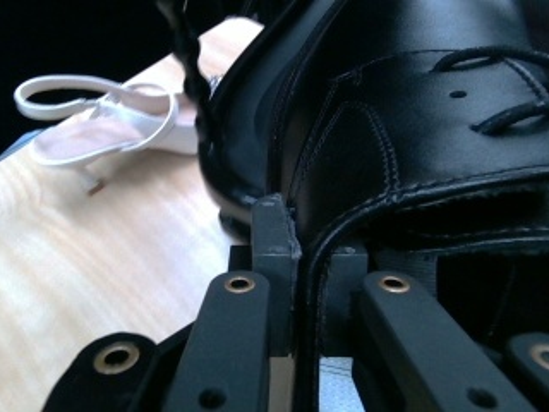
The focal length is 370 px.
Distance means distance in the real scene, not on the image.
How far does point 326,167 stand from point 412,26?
0.072m

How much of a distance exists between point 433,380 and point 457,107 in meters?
0.069

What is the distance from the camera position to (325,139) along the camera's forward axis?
4.35 inches

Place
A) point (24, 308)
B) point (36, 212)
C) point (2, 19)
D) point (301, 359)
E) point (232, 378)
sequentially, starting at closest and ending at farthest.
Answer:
point (232, 378) → point (301, 359) → point (24, 308) → point (36, 212) → point (2, 19)

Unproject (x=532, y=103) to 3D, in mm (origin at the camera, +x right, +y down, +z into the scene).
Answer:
(59, -23, 87)

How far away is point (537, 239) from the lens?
7.3cm

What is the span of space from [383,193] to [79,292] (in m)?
0.303

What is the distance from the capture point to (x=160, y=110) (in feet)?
1.134

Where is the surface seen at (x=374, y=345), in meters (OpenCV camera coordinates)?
(0.017, 0.024, 0.065)

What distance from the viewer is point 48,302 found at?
0.304 metres

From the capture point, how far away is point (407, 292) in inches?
2.70

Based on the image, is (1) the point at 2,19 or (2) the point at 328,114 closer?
(2) the point at 328,114

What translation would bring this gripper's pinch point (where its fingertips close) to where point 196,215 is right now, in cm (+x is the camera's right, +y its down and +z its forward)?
(-7.8, 0.2, 23.0)

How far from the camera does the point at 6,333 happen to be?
0.955 ft

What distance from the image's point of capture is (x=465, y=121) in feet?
0.294

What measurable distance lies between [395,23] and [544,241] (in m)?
0.099

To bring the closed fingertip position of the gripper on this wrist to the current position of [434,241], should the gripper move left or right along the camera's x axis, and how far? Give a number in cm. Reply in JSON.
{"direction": "right", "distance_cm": 2.9}

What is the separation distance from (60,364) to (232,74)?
0.819 ft

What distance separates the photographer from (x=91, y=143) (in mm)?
321

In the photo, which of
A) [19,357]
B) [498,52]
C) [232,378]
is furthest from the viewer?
[19,357]

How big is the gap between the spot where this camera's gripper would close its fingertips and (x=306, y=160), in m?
0.022

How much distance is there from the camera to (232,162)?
236mm

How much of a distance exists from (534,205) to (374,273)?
0.036m

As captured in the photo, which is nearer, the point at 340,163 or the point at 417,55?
the point at 340,163

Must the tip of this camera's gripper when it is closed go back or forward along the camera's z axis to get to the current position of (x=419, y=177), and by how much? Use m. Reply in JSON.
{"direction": "back", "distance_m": 0.032}

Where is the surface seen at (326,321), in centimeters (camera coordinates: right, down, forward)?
(1.1, 2.5, 8.1)

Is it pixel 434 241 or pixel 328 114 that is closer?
pixel 434 241
